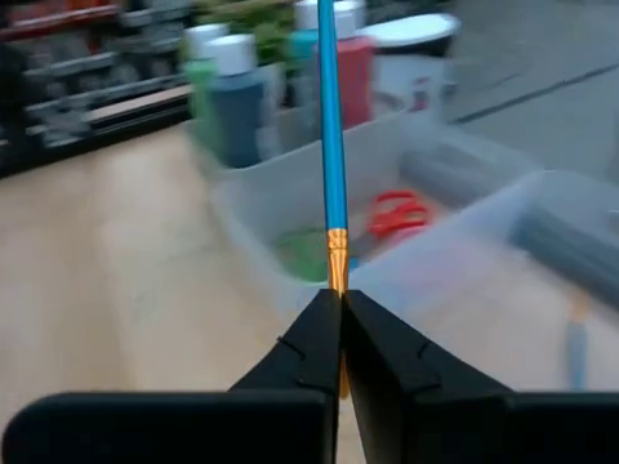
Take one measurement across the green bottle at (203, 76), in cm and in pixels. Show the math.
Real size ~ 9.7 cm
Edges: (199, 137), (207, 24)
Apparent size = sqrt((207 - 199)**2 + (137 - 24)**2) = 113 px
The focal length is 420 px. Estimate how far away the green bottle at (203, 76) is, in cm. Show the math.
Distance = focal length * real size / apparent size = 420 * 9.7 / 113 = 36.1 cm
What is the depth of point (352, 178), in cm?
37.6
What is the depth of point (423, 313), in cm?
28.8
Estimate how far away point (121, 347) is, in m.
0.30
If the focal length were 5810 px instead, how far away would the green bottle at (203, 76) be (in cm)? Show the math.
Distance = focal length * real size / apparent size = 5810 * 9.7 / 113 = 498.7 cm
